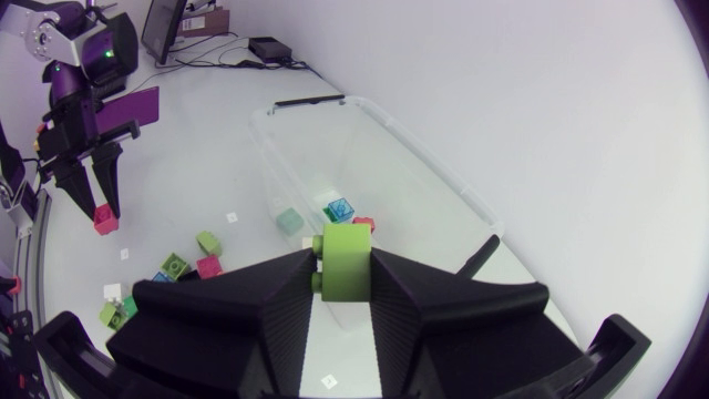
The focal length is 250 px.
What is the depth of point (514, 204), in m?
0.457
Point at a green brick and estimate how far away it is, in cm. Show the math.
Pixel: (345, 264)
Endpoints: (341, 223), (341, 302)
Apparent size = 302 − 223 = 79 px
Real size ≈ 3.1 cm
Distance = focal length × real size / apparent size = 250 × 3.1 / 79 = 9.8 cm
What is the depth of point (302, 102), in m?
0.314
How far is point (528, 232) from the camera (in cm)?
43.8
